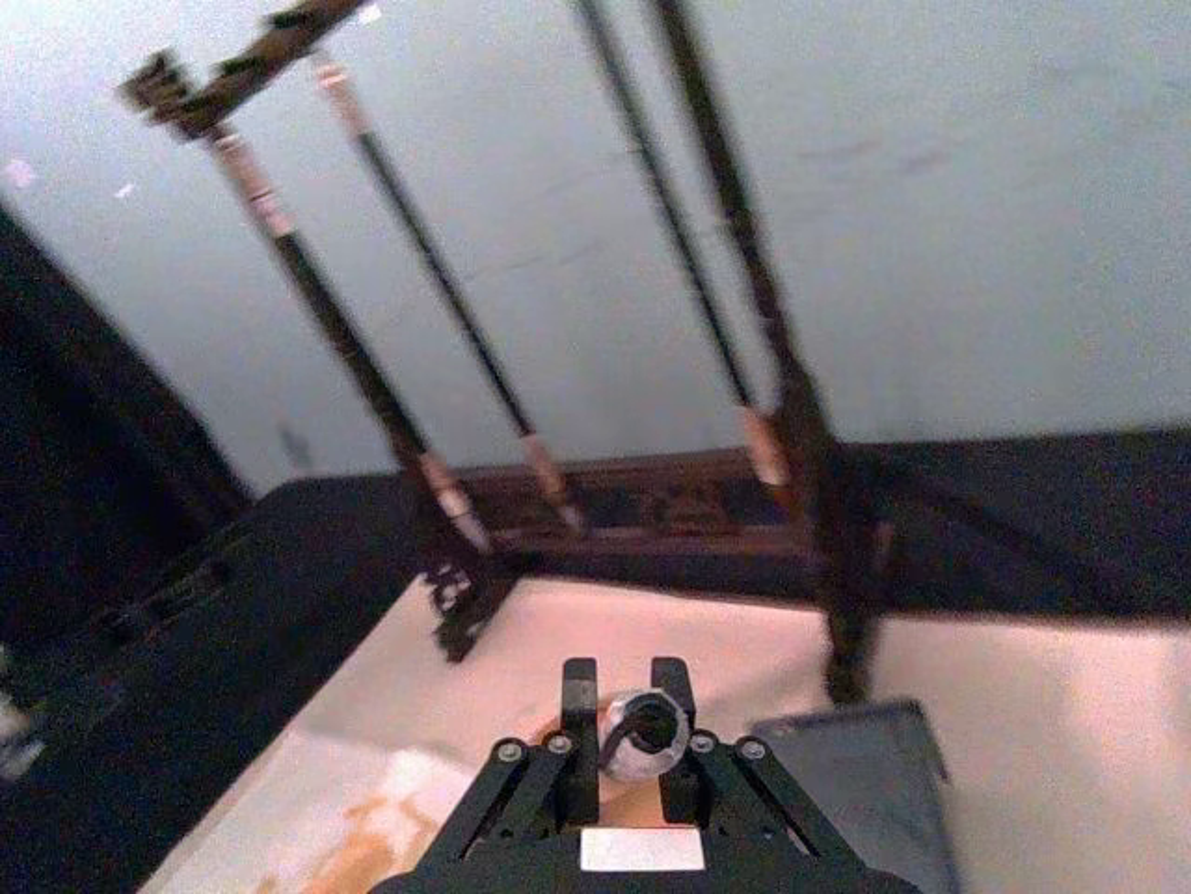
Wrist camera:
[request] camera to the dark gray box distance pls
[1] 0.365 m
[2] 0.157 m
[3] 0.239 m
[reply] 3
